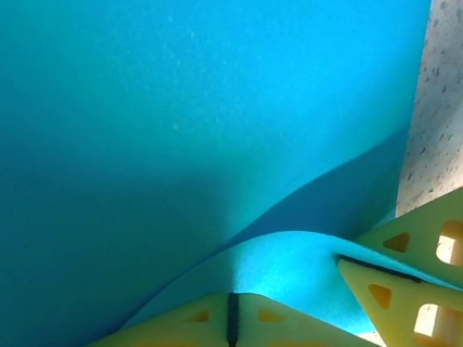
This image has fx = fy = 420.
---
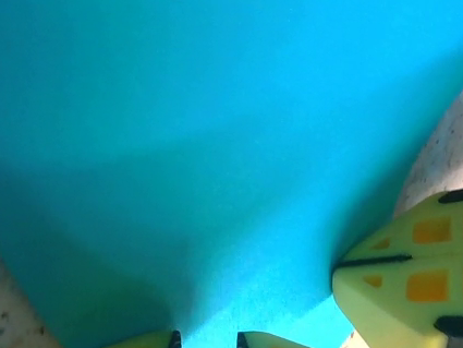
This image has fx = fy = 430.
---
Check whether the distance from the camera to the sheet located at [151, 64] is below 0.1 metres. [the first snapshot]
Yes.
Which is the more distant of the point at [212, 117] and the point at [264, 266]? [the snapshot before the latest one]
The point at [264, 266].
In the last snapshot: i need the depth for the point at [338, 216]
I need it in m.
About 0.119 metres.
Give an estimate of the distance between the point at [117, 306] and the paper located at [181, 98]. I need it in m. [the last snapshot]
About 0.040 metres.
